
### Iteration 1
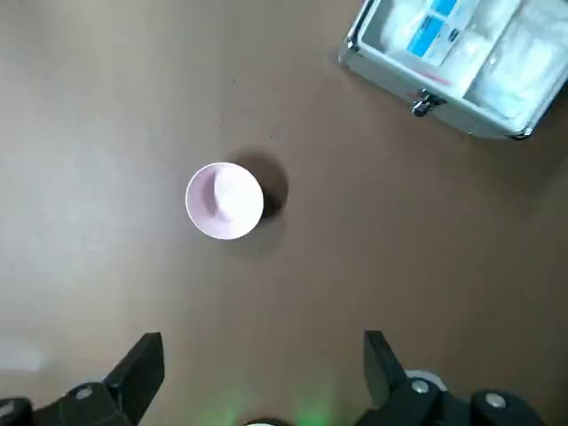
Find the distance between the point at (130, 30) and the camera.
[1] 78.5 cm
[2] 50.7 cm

[2] 50.7 cm

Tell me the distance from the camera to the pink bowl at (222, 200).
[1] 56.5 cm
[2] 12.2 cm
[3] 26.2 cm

[1] 56.5 cm

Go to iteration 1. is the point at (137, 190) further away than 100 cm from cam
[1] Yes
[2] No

[2] No

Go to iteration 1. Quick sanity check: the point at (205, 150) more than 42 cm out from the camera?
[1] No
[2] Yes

[2] Yes


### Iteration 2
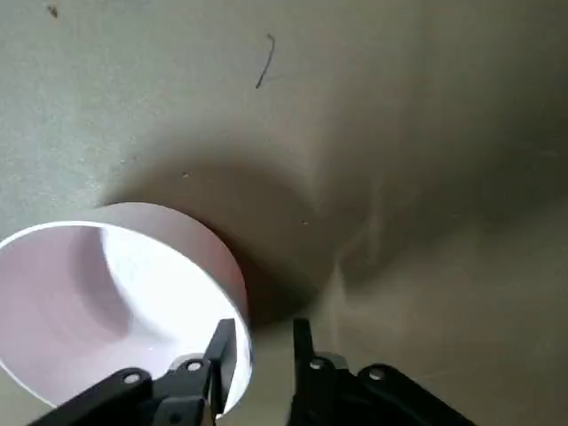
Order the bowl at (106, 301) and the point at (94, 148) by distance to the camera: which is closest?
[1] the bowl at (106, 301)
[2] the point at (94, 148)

[2] the point at (94, 148)

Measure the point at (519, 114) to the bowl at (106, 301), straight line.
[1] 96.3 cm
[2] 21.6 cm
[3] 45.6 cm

[2] 21.6 cm

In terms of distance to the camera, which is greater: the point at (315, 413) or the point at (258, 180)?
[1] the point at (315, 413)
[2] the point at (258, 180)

[2] the point at (258, 180)

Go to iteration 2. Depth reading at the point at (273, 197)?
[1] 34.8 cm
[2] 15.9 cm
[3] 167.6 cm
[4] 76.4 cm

[2] 15.9 cm


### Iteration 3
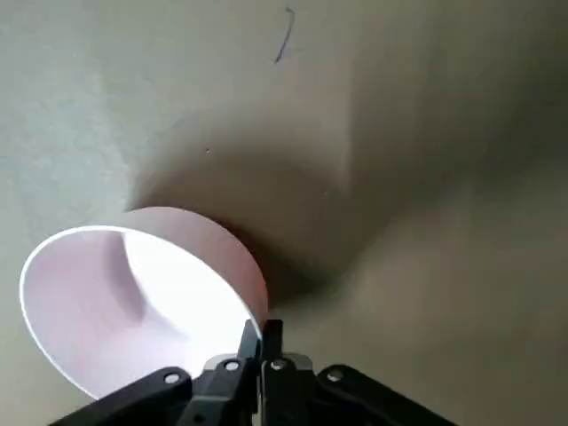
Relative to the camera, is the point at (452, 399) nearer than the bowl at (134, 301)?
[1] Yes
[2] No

[2] No

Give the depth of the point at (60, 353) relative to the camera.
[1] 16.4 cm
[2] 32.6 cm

[1] 16.4 cm

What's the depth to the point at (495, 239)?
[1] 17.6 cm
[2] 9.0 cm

[1] 17.6 cm

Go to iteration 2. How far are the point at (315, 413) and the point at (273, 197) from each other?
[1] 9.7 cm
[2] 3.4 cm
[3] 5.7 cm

[1] 9.7 cm

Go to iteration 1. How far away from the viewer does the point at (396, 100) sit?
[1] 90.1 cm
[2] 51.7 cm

[2] 51.7 cm

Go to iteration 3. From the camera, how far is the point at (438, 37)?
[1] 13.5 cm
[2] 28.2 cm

[1] 13.5 cm

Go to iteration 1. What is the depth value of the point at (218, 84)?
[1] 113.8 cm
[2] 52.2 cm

[2] 52.2 cm

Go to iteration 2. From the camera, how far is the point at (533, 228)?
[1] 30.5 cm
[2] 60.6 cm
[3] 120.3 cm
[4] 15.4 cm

[4] 15.4 cm

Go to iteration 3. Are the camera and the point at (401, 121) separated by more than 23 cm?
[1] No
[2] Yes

[1] No

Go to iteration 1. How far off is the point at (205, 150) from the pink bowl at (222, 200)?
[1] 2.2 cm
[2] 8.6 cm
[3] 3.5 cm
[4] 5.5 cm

[2] 8.6 cm

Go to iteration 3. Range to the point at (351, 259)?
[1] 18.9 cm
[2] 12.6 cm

[1] 18.9 cm

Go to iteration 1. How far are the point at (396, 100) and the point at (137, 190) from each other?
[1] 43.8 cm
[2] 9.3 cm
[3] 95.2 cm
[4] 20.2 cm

[1] 43.8 cm

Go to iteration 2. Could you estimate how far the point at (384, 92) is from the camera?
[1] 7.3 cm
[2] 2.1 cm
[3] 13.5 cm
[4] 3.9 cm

[3] 13.5 cm

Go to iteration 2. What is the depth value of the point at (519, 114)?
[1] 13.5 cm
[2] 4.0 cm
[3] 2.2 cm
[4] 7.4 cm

[1] 13.5 cm

